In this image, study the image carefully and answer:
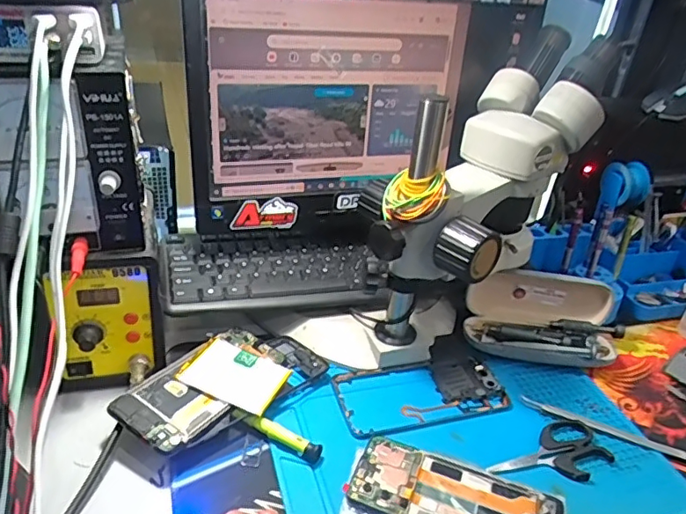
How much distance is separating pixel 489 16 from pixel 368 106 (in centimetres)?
16.0

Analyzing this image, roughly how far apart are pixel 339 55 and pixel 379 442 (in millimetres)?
363

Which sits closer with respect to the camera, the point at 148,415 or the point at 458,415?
the point at 148,415

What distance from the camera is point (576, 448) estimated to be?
486mm

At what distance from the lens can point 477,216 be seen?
0.595 m

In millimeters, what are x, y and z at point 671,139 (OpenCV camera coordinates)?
(437, -156, 730)

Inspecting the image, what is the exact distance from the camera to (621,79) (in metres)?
0.706

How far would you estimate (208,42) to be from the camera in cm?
49.6

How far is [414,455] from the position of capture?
18.03 inches

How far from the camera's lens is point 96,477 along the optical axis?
43.0cm

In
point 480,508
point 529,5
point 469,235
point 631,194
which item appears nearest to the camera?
point 480,508

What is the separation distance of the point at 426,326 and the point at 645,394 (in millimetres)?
235

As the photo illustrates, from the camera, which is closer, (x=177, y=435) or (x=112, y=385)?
(x=177, y=435)

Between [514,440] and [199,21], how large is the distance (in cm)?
46.8

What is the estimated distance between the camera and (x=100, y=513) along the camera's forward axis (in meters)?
0.408

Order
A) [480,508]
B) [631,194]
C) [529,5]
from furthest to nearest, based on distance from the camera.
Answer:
1. [631,194]
2. [529,5]
3. [480,508]

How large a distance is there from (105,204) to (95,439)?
197 mm

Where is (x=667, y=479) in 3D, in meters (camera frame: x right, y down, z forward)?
(0.285, 0.195, 0.482)

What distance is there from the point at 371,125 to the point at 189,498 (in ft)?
1.295

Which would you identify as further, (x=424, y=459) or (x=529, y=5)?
(x=529, y=5)

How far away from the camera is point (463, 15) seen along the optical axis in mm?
548

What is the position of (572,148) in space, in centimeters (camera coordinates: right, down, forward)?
(22.7, -10.7, 54.1)

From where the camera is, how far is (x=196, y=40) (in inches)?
19.30
